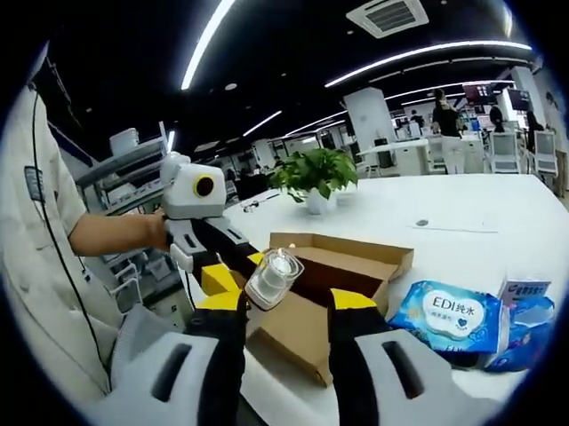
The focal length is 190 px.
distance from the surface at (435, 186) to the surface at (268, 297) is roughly eighty-eight centimetres
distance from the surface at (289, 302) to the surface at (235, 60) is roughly three hundred nine centimetres
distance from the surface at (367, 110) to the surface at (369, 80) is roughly ninety-nine centimetres
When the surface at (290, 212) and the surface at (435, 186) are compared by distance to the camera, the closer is the surface at (435, 186).
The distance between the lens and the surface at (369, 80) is four hundred two centimetres.
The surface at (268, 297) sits twelve centimetres from the camera.
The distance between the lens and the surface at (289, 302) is thirty-six centimetres.
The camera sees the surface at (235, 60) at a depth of two hundred nine centimetres.
